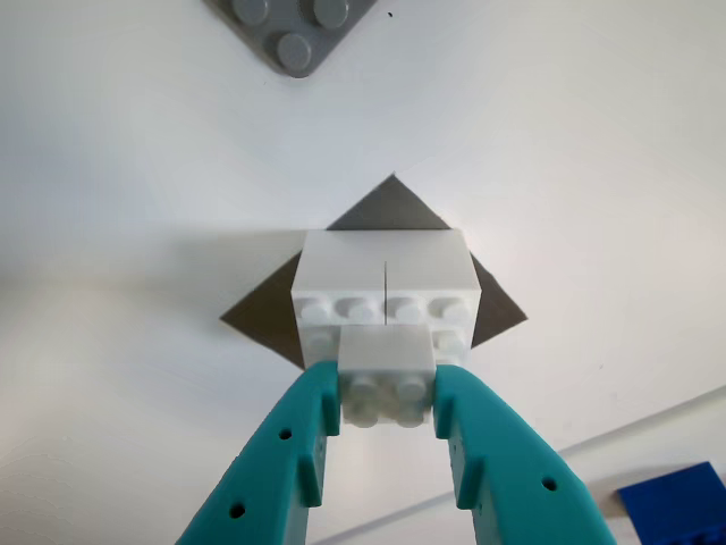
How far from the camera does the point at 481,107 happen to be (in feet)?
0.214

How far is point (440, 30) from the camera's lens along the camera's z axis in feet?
0.192

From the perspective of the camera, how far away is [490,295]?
8.8 centimetres

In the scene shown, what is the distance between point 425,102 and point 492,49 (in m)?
0.012

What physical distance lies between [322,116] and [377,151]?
0.011 meters

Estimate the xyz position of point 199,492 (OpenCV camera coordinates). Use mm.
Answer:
(-61, 81, 145)

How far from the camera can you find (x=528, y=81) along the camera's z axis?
63 mm

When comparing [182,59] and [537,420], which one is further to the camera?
[537,420]

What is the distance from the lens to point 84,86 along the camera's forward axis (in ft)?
0.208

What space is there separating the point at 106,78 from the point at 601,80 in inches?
3.08

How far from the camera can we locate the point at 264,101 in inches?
2.53

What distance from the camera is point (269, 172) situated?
2.81 inches

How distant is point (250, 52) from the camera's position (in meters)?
0.060

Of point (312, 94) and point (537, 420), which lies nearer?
point (312, 94)

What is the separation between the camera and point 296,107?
0.213 feet

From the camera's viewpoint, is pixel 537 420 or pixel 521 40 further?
pixel 537 420

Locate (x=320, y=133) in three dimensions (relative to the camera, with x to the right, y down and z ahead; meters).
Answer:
(-0.008, -0.023, 0.067)

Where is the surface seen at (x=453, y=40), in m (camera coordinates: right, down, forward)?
(0.013, -0.034, 0.059)

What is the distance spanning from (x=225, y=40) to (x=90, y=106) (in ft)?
0.085

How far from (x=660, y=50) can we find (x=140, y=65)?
0.080 m

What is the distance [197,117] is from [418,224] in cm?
4.3
